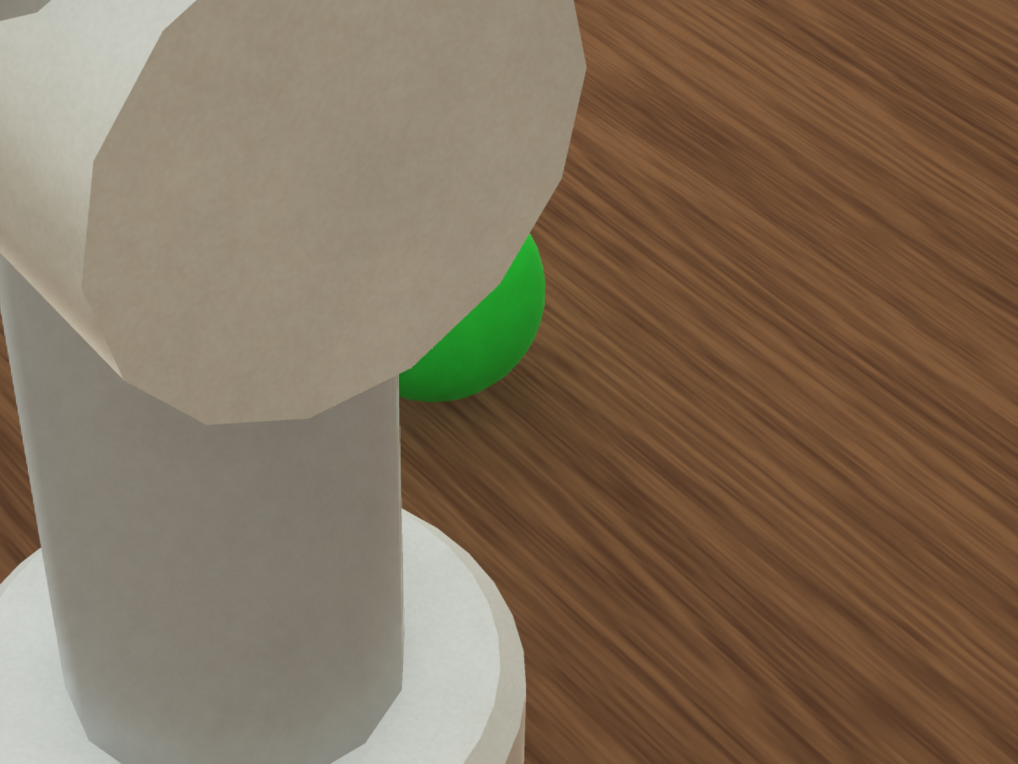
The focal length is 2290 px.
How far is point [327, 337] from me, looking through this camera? 10.4 inches
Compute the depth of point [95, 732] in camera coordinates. 13.1 inches
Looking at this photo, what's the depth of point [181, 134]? 9.2 inches
